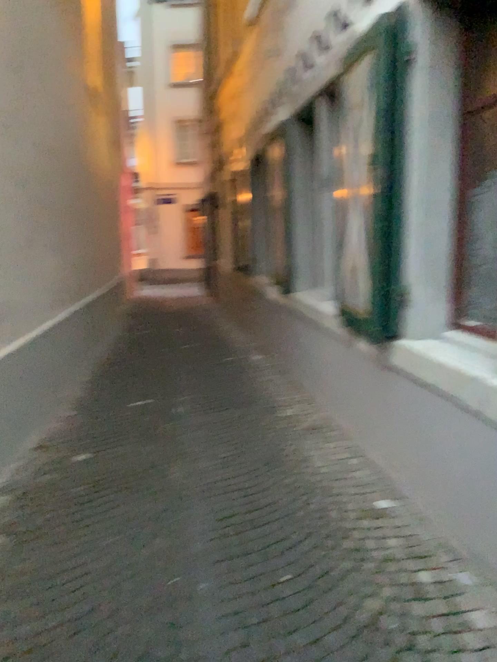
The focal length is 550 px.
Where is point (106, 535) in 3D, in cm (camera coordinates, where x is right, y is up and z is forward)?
(-65, -97, 252)

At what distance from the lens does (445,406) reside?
2.12m

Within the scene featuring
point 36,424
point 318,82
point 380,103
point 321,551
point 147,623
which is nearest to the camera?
point 147,623

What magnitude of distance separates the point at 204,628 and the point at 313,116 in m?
3.27

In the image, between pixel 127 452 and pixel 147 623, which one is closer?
pixel 147 623

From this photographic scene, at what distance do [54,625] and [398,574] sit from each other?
1.28 m

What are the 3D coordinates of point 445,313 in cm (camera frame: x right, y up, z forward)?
(95, 5, 264)

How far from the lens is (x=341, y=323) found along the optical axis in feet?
9.48

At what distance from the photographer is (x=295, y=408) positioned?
168 inches

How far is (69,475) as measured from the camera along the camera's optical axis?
124 inches

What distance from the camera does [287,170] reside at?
4.71 m

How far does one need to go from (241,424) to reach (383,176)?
2.21 meters

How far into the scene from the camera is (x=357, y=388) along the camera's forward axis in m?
3.04

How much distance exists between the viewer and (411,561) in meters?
2.21

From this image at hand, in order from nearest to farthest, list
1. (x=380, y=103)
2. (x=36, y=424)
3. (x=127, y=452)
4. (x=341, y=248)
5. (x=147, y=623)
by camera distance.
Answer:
(x=147, y=623) < (x=380, y=103) < (x=341, y=248) < (x=127, y=452) < (x=36, y=424)

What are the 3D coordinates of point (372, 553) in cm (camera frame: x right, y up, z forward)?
(52, -96, 229)

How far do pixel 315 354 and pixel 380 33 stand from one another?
6.75 feet

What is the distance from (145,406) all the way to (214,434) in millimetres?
918

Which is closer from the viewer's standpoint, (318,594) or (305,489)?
(318,594)

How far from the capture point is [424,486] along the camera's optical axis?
91.7 inches

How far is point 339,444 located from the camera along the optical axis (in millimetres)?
3424

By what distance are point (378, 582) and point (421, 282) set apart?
1340mm

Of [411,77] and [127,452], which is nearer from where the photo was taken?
[411,77]
